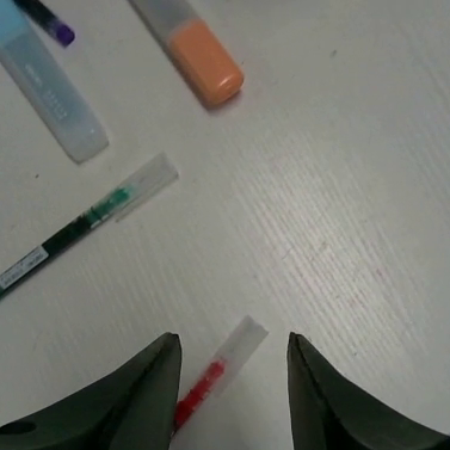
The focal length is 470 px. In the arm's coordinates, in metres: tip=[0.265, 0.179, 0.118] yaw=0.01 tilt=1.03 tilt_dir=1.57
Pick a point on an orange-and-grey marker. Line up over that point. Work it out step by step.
Orange-and-grey marker: at (192, 50)
Where the gripper would land: (238, 351)
Error right in the picture ≈ -0.025 m
Error up in the picture ≈ 0.160 m
Picture right, in the arm's axes = (cos(yaw), sin(yaw)) = (cos(0.01), sin(0.01)) = (1.000, 0.010)
Picture up, in the arm's axes = (-sin(yaw), cos(yaw)) = (-0.010, 1.000)
Move = error right × picture right + error up × picture up = -0.025 × (1.000, 0.010) + 0.160 × (-0.010, 1.000) = (-0.027, 0.160) m
Goal = tip + move = (0.265, 0.179) + (-0.027, 0.160) = (0.238, 0.339) m
Distance to move = √((-0.027)² + 0.160²) = 0.162 m
Lined up already (within 0.02 m)? 0.162 ≥ 0.02, so no
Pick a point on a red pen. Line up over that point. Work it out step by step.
Red pen: at (214, 380)
Where the gripper would land: (238, 351)
Error right in the picture ≈ -0.013 m
Error up in the picture ≈ -0.015 m
Picture right, in the arm's axes = (cos(yaw), sin(yaw)) = (cos(0.01), sin(0.01)) = (1.000, 0.010)
Picture up, in the arm's axes = (-sin(yaw), cos(yaw)) = (-0.010, 1.000)
Move = error right × picture right + error up × picture up = -0.013 × (1.000, 0.010) + (-0.015) × (-0.010, 1.000) = (-0.013, -0.015) m
Goal = tip + move = (0.265, 0.179) + (-0.013, -0.015) = (0.252, 0.164) m
Distance to move = √((-0.013)² + (-0.015)²) = 0.01985 m
Lined up already (within 0.02 m)? 0.01985 < 0.02, so yes
